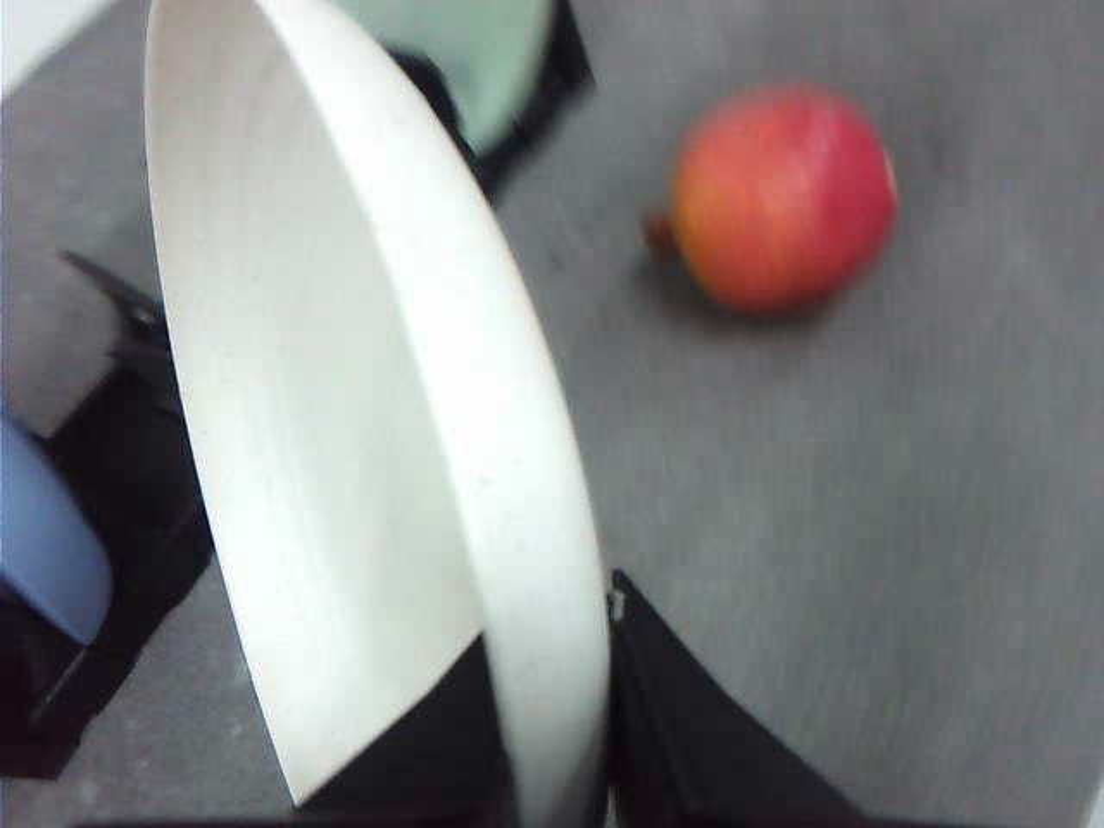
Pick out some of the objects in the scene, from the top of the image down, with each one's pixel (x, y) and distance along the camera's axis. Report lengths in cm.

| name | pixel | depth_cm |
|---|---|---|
| light green object | [489, 54] | 35.2 |
| red pomegranate | [782, 195] | 26.6 |
| blue plastic object | [50, 558] | 25.1 |

